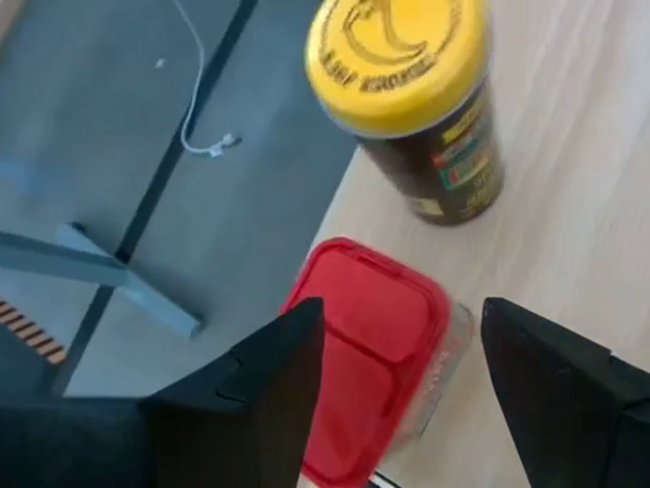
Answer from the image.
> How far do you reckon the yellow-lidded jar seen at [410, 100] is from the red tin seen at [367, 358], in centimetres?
6.7cm.
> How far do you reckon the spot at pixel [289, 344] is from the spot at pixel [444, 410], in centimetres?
12.8cm.
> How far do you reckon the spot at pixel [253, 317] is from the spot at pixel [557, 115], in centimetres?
107.5cm.
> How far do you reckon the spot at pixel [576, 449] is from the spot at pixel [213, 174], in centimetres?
137.9cm.
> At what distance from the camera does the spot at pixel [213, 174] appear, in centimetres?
136.8cm.
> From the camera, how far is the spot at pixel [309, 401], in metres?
0.087m.
